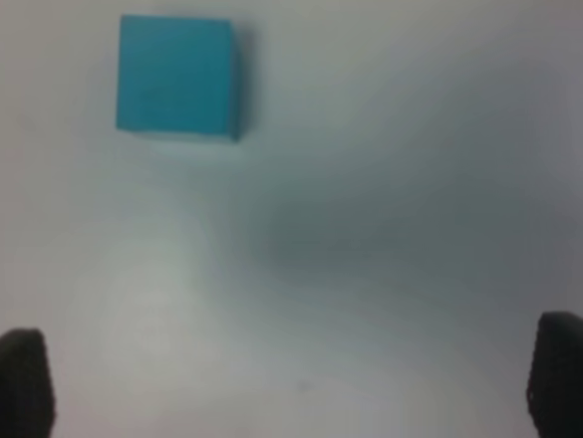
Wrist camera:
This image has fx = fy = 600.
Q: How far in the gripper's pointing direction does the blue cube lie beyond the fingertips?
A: 4.5 in
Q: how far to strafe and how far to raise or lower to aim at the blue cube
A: Left: 1.3 in and up: 1.3 in
